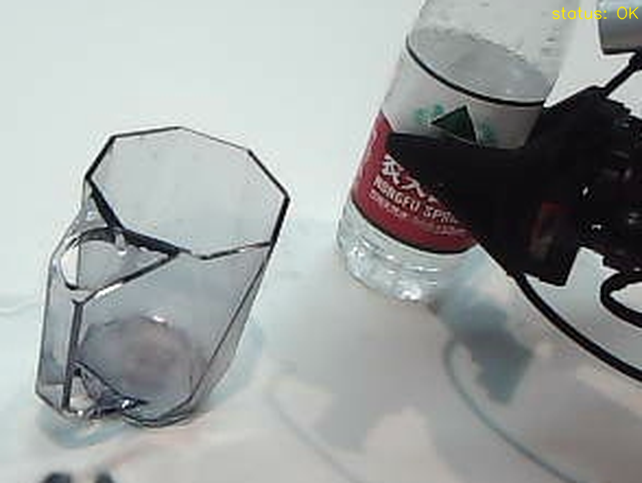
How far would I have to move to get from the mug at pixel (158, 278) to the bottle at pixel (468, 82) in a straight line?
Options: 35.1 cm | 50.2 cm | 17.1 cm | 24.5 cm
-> 17.1 cm
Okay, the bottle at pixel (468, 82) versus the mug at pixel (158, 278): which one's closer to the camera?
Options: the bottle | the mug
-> the mug
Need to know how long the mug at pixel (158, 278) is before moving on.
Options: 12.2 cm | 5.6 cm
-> 12.2 cm
